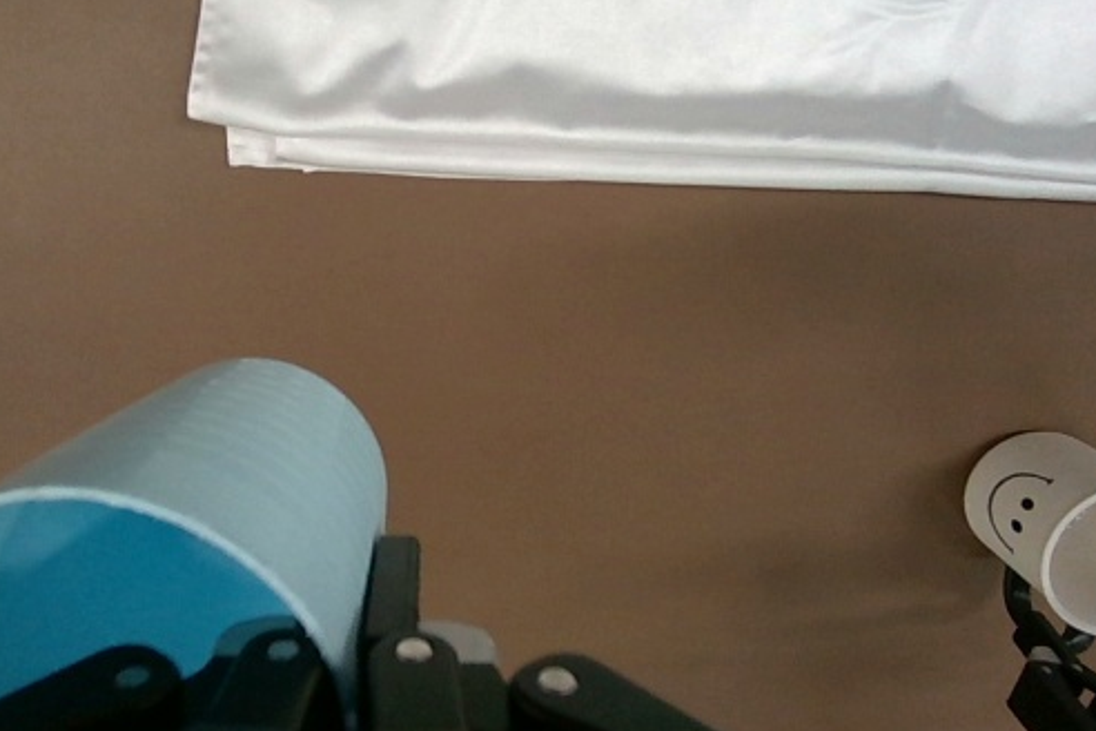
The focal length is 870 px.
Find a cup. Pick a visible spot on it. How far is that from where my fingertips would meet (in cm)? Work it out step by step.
Where the fingertips would meet: pixel (369, 607), depth ≈ 16.4 cm
Cup: pixel (1048, 500), depth ≈ 48.3 cm
Forward = object depth − fingertip depth = 48.3 − 16.4 = 31.9 cm
Right of the fingertips ≈ 36.3 cm
Down from the fingertips ≈ 6.1 cm
Total distance = √(forward² + right² + down²) = √(31.9² + 36.3² + 6.1²) = 48.7 cm
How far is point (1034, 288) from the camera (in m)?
0.524
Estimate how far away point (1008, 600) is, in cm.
53.6
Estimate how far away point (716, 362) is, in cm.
54.1
